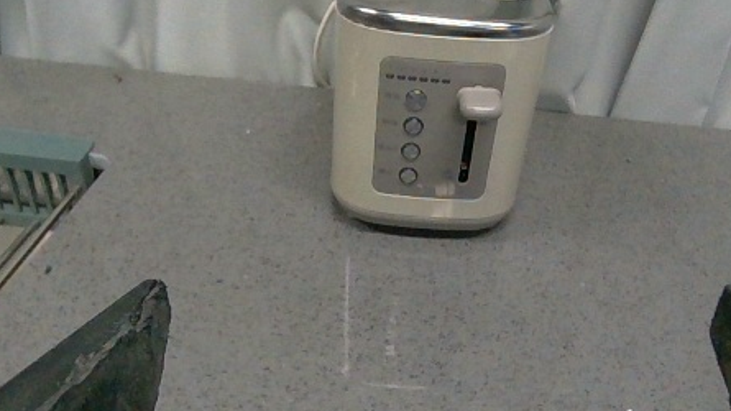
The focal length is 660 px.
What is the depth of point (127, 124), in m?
0.656
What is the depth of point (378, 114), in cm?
45.4
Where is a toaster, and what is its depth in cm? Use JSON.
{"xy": [442, 10], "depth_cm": 42.8}
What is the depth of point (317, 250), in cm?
50.1
